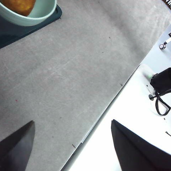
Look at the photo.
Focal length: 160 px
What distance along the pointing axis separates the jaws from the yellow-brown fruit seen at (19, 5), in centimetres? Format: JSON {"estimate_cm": 23.2}
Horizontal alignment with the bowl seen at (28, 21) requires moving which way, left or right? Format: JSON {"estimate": "left"}
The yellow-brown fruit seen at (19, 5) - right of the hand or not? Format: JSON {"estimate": false}
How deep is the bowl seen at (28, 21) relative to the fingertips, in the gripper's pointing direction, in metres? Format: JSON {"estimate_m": 0.206}
